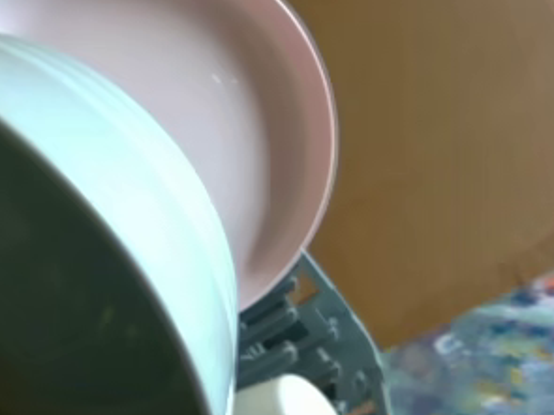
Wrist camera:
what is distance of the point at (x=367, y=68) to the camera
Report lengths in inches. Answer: 31.0
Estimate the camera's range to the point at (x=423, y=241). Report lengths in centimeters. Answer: 84.8
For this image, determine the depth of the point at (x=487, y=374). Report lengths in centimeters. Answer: 90.8
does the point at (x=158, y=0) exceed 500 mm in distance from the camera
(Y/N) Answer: N.
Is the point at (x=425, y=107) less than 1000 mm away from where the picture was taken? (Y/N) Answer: Y.
